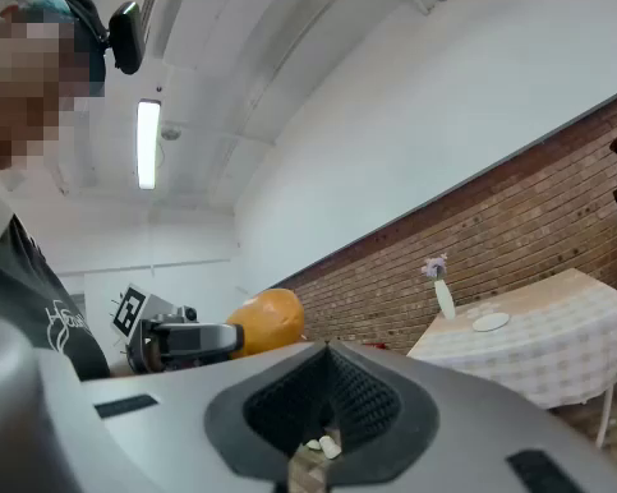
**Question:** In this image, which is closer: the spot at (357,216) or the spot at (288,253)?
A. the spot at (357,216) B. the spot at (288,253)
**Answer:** A.

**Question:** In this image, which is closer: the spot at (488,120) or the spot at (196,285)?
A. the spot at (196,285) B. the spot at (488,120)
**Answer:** B.

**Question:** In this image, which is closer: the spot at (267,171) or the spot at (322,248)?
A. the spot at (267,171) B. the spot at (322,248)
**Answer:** B.

